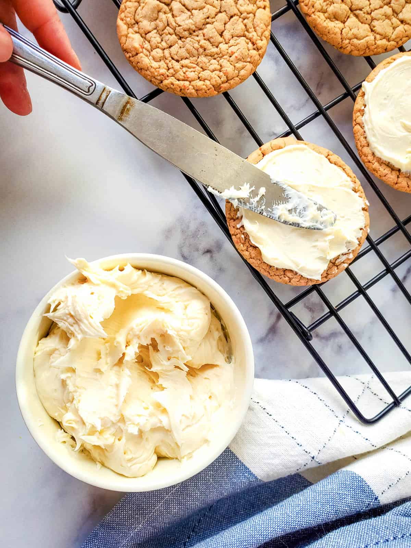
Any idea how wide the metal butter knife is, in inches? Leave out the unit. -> 0.7
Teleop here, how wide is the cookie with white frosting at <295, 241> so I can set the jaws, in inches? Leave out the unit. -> 2.6
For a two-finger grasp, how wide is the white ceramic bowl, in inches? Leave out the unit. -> 4.2
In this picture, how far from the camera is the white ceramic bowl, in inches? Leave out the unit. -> 13.8
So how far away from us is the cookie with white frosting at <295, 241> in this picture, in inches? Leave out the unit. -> 14.4
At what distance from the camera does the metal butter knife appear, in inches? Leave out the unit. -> 13.7
